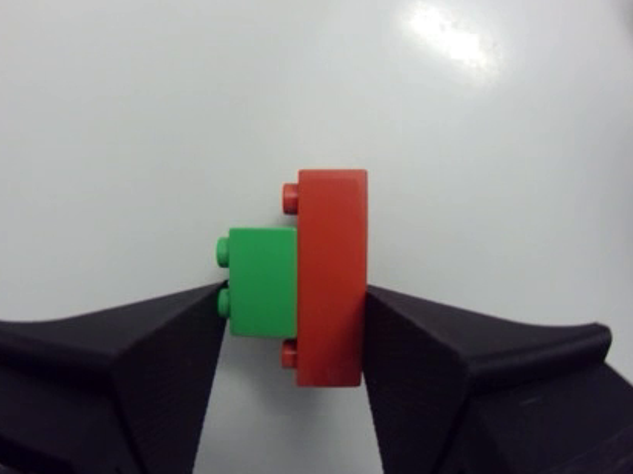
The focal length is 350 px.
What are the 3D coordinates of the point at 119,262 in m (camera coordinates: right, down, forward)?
(-0.089, 0.014, 0.142)

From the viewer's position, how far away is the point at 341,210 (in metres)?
0.09

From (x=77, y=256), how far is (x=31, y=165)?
64 mm

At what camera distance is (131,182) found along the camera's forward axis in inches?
5.55

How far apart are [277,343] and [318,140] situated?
0.277 feet

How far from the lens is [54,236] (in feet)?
0.47

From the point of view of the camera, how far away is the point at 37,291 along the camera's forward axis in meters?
0.14

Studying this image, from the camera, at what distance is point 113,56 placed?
0.14 metres

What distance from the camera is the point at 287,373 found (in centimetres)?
13.9

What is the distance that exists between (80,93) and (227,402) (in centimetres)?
17.1

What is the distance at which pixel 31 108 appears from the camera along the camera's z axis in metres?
0.14

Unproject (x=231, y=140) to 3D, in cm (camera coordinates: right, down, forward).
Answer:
(-3.5, -4.0, 13.9)

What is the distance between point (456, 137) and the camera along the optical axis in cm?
13.5

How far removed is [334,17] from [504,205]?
0.367 ft

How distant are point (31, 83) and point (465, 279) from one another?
25.8cm

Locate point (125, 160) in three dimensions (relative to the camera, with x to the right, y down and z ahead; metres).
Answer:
(-0.088, -0.034, 0.141)

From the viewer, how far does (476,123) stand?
0.440ft

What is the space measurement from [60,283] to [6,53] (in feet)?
0.57
